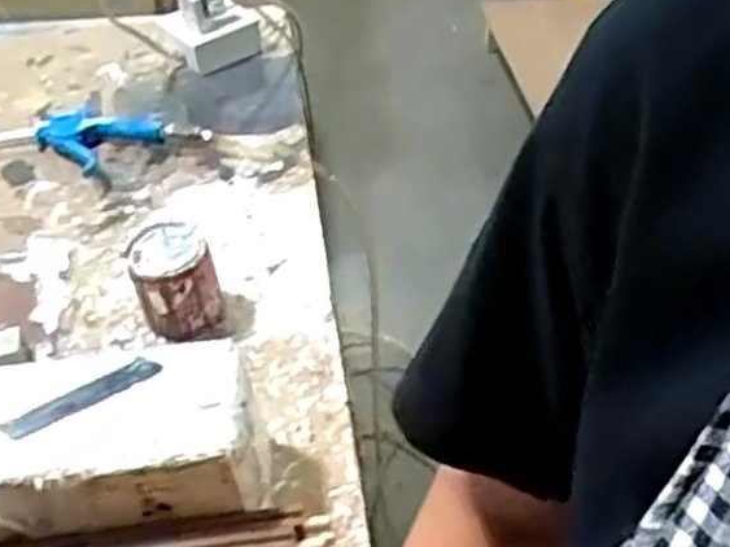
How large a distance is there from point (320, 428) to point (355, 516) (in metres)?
0.079

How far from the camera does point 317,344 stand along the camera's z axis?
760 millimetres

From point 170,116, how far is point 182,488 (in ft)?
1.903

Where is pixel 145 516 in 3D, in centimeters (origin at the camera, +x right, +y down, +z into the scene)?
(-13.3, 14.8, 58.2)

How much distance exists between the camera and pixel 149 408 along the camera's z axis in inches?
23.03

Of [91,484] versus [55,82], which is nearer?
[91,484]

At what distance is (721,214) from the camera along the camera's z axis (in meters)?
0.238

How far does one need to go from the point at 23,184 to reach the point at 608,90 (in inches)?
33.94

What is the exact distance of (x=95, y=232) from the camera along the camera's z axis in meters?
0.919

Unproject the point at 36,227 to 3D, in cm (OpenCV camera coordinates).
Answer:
(-31.9, -4.5, 93.6)

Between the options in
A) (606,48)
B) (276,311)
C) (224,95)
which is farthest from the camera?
(224,95)

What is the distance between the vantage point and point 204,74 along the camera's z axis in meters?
1.125

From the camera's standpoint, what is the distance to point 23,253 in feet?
2.974

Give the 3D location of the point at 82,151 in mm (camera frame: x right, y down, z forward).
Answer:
(-301, -131, 1024)

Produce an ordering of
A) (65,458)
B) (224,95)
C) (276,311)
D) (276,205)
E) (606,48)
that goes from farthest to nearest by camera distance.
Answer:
(224,95) > (276,205) > (276,311) > (65,458) > (606,48)

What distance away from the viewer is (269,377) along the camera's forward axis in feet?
2.435

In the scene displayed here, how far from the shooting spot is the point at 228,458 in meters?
0.562

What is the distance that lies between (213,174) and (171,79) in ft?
0.724

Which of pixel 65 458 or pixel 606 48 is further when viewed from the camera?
pixel 65 458

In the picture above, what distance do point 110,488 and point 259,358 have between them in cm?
20.9

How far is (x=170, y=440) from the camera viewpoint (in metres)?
0.563

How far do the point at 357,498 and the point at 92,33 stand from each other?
2.906 ft
